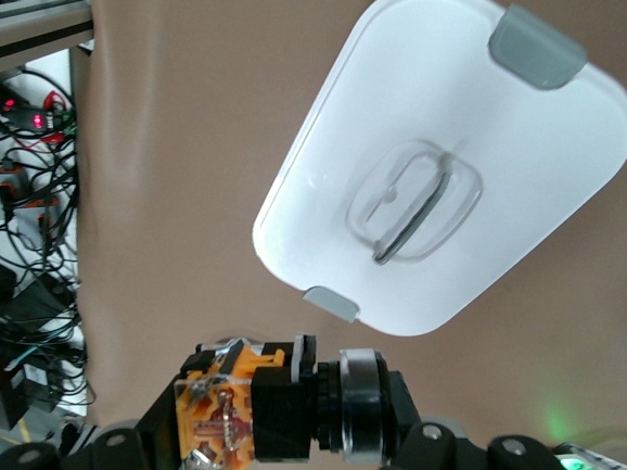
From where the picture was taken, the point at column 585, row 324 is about 60.6 centimeters away.
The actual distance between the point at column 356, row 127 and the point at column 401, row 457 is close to 28.8 centimeters.
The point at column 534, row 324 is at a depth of 62.6 centimeters.
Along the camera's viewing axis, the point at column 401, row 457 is 9.9 centimeters out.
